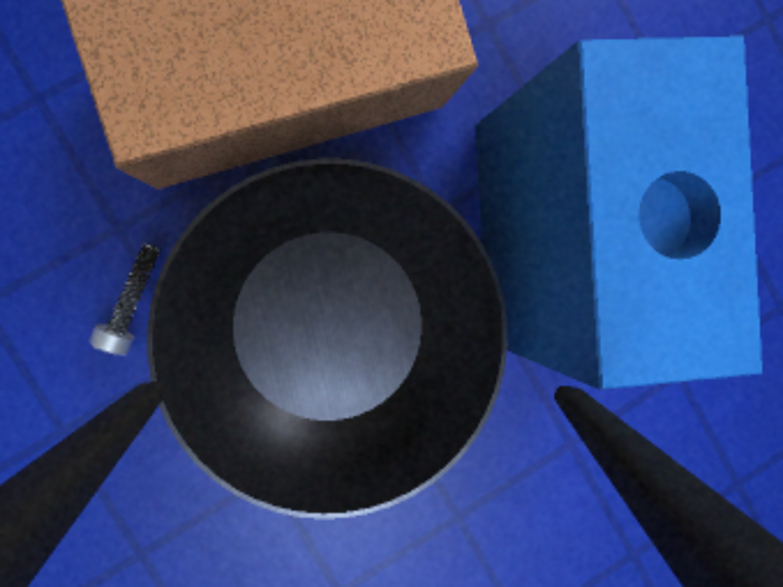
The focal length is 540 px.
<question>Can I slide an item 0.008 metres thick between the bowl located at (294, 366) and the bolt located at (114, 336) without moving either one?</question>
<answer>yes</answer>
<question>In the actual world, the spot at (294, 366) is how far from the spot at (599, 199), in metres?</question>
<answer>approx. 0.102 metres</answer>
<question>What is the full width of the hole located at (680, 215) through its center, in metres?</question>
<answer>approx. 0.018 metres</answer>
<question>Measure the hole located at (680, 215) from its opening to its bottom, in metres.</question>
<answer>approx. 0.009 metres</answer>
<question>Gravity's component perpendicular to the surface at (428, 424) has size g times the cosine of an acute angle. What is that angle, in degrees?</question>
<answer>approx. 57°</answer>
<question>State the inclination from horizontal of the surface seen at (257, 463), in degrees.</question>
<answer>approx. 63°</answer>
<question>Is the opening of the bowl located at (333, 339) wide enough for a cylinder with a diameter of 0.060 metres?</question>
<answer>yes</answer>
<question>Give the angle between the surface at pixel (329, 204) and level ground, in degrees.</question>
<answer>approx. 51°</answer>
